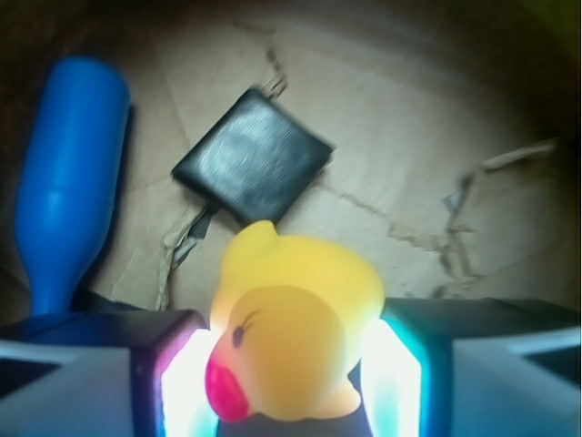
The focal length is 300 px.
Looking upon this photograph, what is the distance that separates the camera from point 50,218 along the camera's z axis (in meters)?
0.122

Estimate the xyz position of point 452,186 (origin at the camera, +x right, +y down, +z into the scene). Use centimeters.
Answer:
(9.6, -2.0, 16.0)

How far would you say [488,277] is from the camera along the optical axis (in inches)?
5.81

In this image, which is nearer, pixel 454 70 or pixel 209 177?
pixel 209 177

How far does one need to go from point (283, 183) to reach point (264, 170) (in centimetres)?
1.0

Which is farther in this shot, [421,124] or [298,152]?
[421,124]

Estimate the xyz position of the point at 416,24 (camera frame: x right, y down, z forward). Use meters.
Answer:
(0.081, -0.114, 0.164)

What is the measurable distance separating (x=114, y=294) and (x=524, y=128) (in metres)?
0.243

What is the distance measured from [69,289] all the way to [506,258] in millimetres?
214

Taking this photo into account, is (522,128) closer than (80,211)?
No

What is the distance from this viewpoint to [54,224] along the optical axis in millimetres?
122

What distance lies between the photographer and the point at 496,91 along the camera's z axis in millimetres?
160

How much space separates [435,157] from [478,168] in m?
0.025

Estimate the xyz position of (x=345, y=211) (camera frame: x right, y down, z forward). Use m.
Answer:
(0.036, -0.006, 0.160)

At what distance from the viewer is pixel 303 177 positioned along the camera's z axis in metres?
0.133

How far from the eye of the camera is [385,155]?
16.5 centimetres

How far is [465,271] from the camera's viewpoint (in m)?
0.149

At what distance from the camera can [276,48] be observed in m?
0.172

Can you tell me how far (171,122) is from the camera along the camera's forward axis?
165 mm

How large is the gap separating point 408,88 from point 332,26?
5.7cm

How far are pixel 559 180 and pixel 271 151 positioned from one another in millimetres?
166
